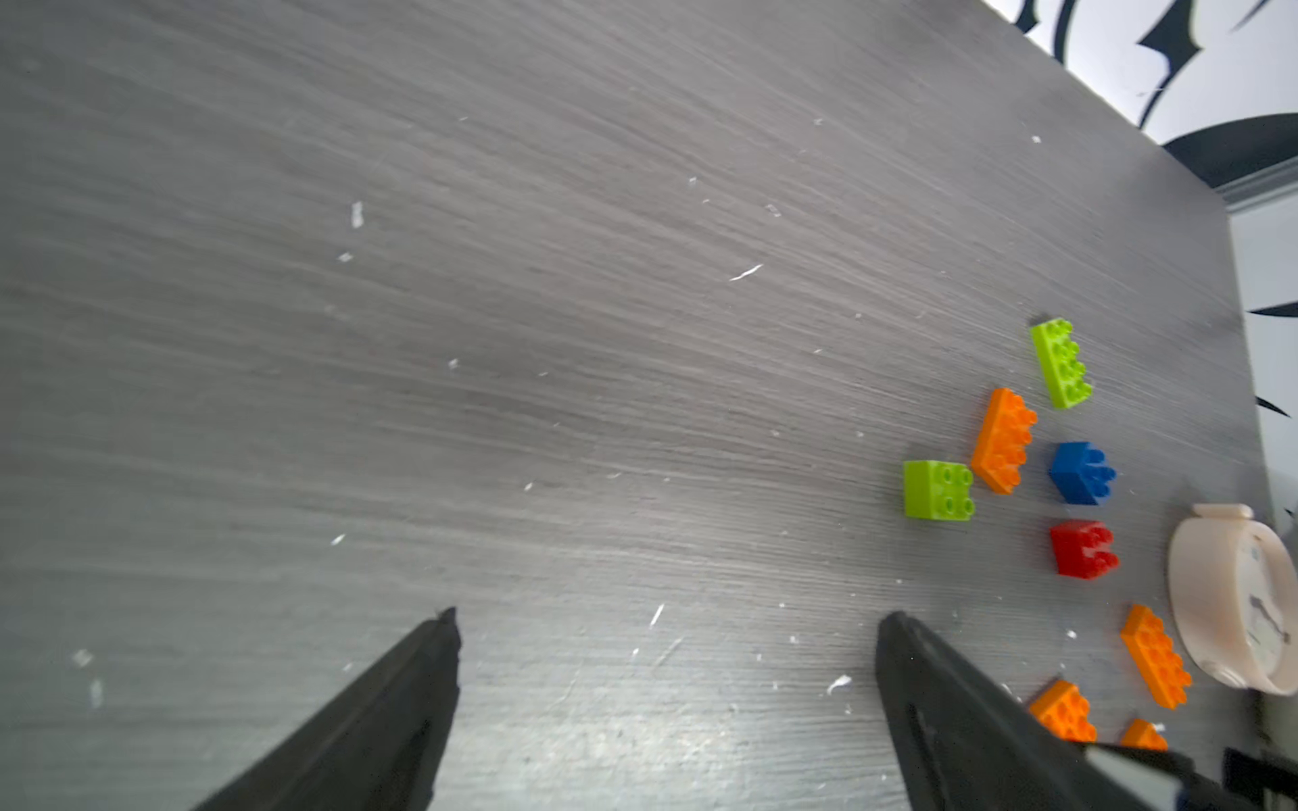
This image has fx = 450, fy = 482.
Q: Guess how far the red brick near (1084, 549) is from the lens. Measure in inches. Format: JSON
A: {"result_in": 12.3}
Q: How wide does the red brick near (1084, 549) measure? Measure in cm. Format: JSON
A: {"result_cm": 4.0}
